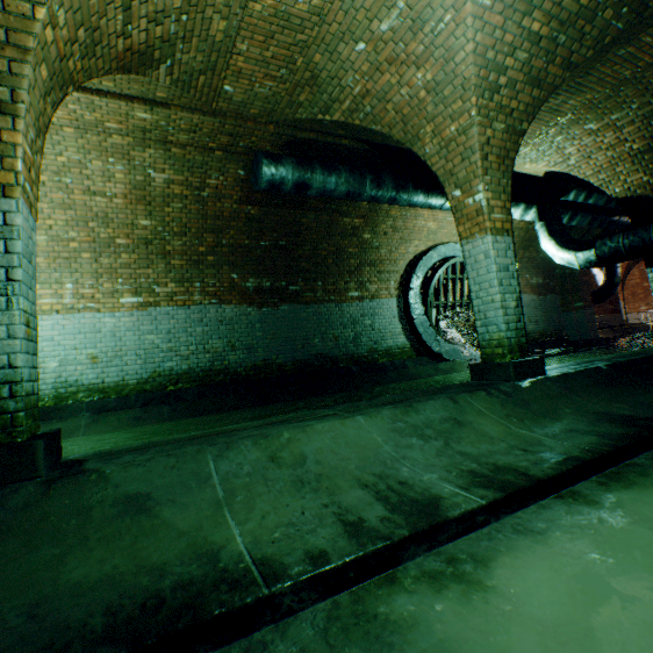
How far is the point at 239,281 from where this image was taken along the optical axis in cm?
815

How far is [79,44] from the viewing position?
307 centimetres

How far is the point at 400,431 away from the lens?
3.10m

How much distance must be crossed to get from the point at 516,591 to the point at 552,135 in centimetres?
821

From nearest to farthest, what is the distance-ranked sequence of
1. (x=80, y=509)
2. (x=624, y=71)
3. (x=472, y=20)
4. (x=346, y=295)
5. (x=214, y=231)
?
(x=80, y=509)
(x=472, y=20)
(x=624, y=71)
(x=214, y=231)
(x=346, y=295)

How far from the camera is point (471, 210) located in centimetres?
473

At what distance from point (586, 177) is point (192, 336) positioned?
344 inches

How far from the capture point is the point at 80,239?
22.2 feet

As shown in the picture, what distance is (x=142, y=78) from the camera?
445 centimetres

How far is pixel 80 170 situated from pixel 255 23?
391 centimetres

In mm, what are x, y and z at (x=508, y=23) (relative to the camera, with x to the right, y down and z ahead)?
(1963, -3263, 3901)

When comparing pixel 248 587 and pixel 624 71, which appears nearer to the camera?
pixel 248 587

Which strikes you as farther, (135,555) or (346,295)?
(346,295)

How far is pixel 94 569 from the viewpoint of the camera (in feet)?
5.70

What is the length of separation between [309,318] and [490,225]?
16.5 ft

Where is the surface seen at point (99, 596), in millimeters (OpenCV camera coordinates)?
(-937, 1115, 1579)

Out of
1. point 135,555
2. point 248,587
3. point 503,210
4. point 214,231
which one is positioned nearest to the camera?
point 248,587

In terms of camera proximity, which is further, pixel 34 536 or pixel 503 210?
pixel 503 210

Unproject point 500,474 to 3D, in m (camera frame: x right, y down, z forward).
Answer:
(1.13, 0.96, 2.42)

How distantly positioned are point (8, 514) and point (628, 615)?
284 centimetres

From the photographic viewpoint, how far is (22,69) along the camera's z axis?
250 centimetres

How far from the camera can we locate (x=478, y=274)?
4.75 metres

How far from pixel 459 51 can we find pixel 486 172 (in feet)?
4.41
